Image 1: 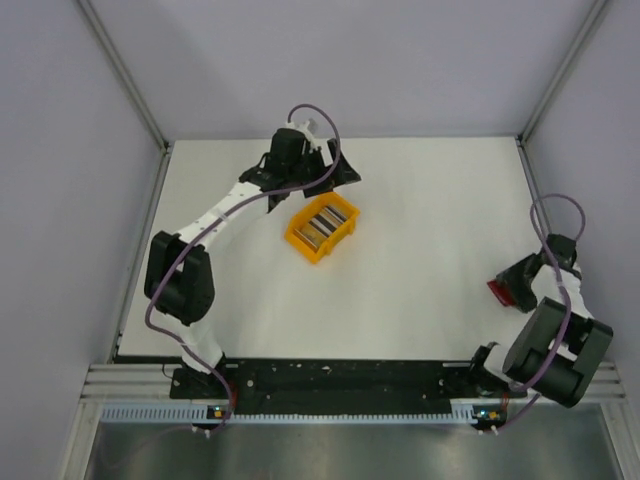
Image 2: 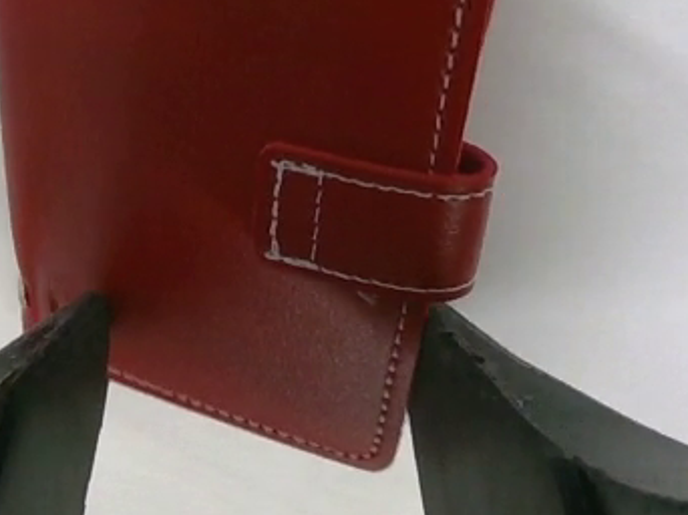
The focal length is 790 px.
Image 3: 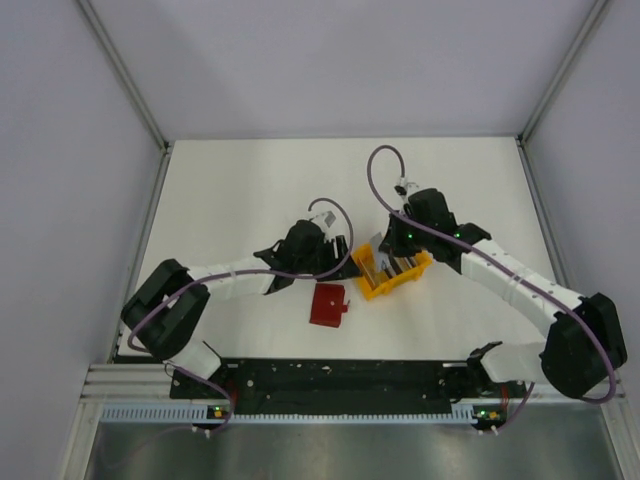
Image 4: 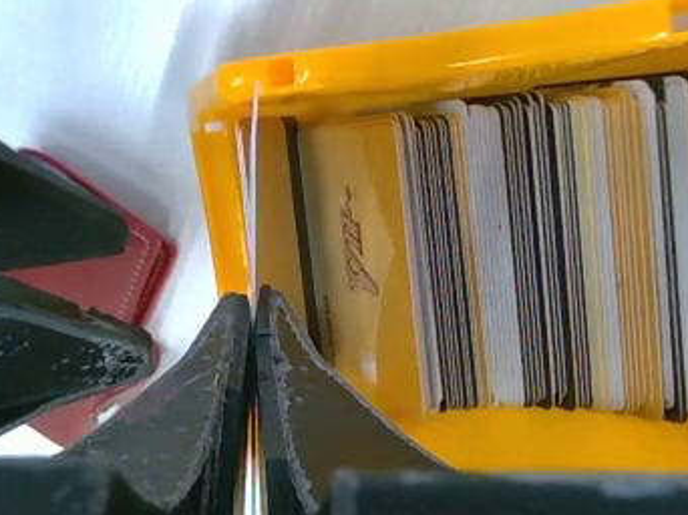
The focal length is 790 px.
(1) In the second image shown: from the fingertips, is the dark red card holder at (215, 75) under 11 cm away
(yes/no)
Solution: yes
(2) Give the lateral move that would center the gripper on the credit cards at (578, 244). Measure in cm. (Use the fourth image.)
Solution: right: 8.5 cm
